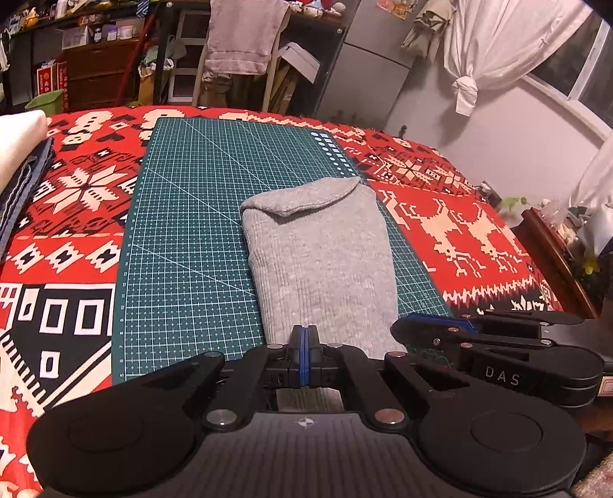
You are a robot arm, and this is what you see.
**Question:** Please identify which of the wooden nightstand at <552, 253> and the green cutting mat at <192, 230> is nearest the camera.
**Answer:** That would be the green cutting mat.

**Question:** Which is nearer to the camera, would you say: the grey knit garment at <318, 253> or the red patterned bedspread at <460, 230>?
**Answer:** The closer one is the grey knit garment.

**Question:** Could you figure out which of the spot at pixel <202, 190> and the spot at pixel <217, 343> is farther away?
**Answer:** The spot at pixel <202, 190> is farther.

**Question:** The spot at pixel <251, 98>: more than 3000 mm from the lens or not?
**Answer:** No.

